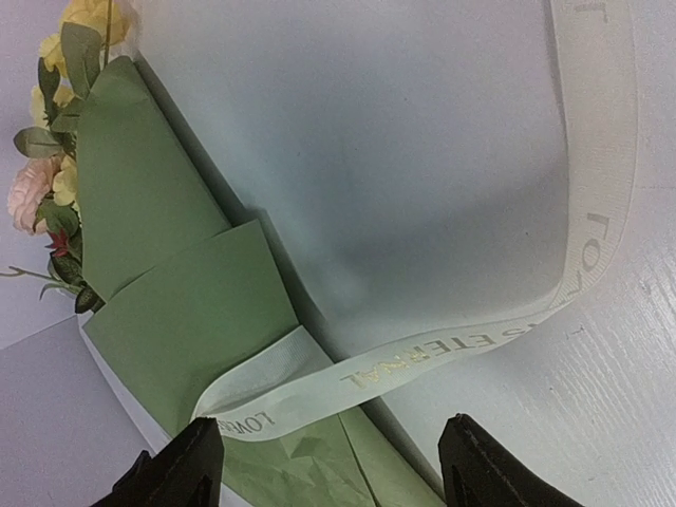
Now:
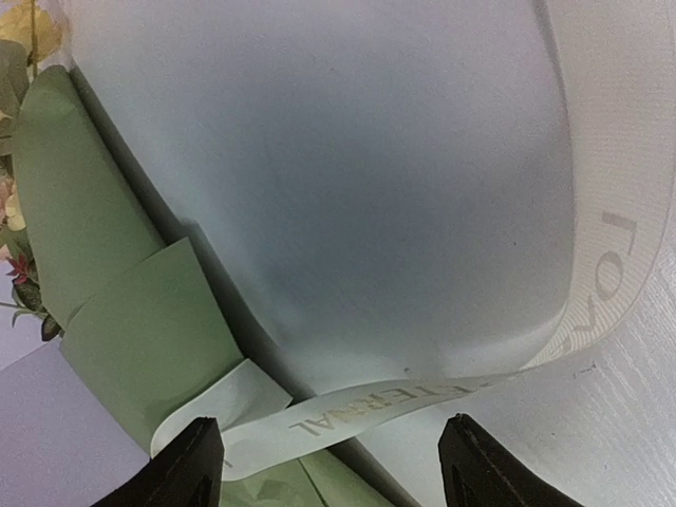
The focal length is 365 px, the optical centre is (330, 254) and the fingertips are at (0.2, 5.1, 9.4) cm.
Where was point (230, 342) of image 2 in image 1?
[289, 312]
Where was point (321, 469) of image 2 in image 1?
[355, 425]
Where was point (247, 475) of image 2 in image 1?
[287, 433]
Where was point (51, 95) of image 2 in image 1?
[122, 82]
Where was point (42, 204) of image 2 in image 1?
[101, 182]
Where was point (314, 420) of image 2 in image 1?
[363, 372]
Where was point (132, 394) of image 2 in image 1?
[180, 359]
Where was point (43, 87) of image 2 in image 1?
[114, 74]
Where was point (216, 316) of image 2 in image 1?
[277, 289]
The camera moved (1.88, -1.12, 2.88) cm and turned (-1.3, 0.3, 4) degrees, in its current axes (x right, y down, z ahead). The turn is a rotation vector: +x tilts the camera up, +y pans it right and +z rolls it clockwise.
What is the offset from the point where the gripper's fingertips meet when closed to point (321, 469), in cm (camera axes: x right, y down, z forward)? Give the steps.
Match in image 1: (355, 425)
Lens distortion: too large to triangulate
Depth by eye ≈ 12.8 cm
Right of the camera ≈ -0.4 cm
Down from the camera ≈ 8.6 cm
Offset = (right, down, depth) − fingertips = (-0.4, 8.6, 12.8) − (0.2, 5.1, 9.4) = (-0.6, 3.5, 3.4) cm
Is that point where the fingertips would close? no
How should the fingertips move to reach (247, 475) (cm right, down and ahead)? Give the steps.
Match in image 1: (287, 433)
Lens distortion: too large to triangulate
Depth by eye ≈ 13.0 cm
Right of the camera ≈ -3.4 cm
Down from the camera ≈ 9.2 cm
Offset = (right, down, depth) − fingertips = (-3.4, 9.2, 13.0) − (0.2, 5.1, 9.4) = (-3.6, 4.1, 3.6) cm
Is that point where the fingertips would close? no
